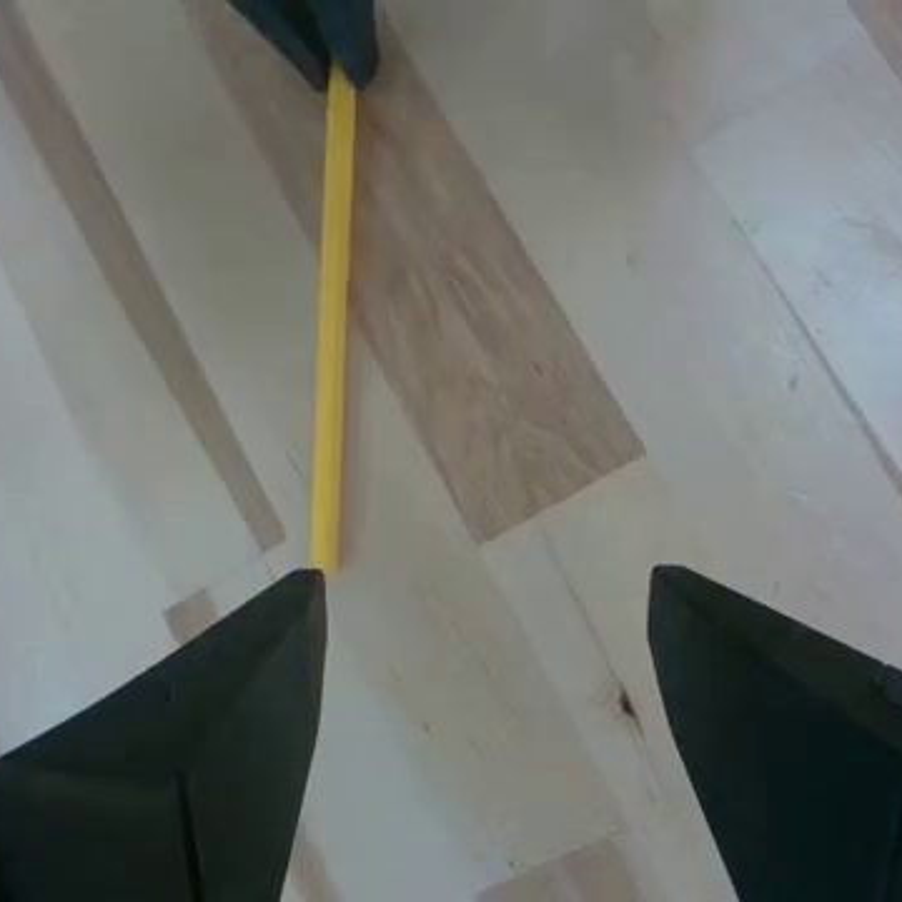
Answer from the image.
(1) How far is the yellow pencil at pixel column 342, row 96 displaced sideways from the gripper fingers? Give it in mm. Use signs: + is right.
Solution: -28
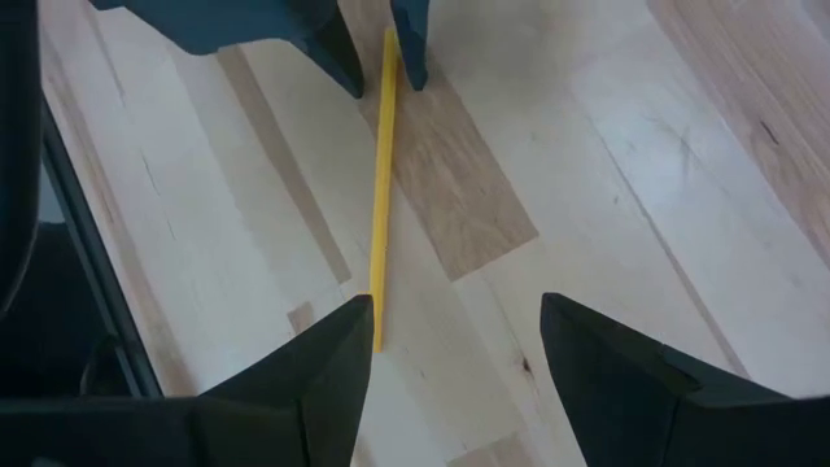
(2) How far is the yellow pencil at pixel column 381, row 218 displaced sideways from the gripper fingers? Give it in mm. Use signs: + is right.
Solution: -28
